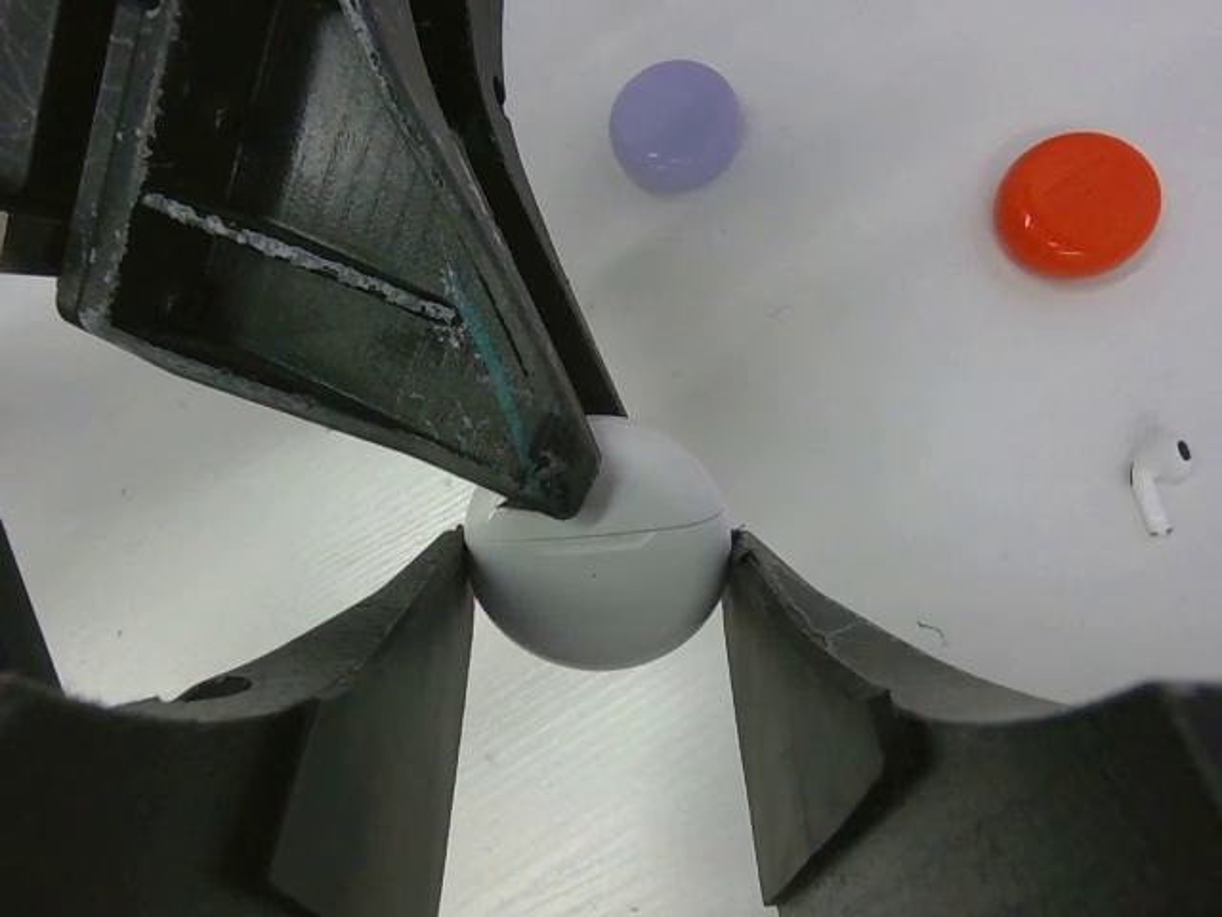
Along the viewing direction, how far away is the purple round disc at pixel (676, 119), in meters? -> Looks like 0.276 m.
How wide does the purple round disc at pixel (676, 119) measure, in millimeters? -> 48 mm, roughly.
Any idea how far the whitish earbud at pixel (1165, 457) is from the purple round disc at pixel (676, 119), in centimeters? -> Roughly 20.1 cm.
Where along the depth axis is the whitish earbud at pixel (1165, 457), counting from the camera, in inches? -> Looks like 9.1 in.
